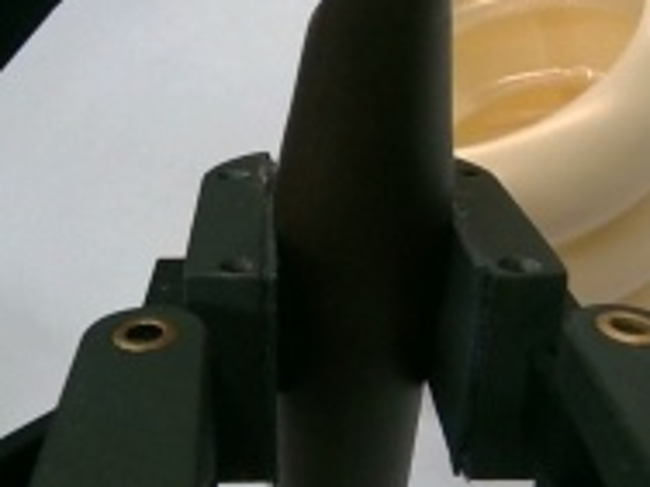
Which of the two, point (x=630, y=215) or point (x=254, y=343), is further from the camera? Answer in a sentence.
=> Of point (x=630, y=215) and point (x=254, y=343), the one sitting further away is point (x=630, y=215).
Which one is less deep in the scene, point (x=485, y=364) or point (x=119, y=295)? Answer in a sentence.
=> Of point (x=485, y=364) and point (x=119, y=295), the camera is closer to point (x=485, y=364).
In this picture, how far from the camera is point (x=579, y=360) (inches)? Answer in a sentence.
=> Point (x=579, y=360) appears at a camera distance of 2.9 inches.
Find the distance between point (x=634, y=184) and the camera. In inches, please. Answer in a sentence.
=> The distance from the camera to point (x=634, y=184) is 6.4 inches.
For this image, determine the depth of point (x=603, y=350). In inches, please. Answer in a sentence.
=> Point (x=603, y=350) is at a depth of 2.9 inches.
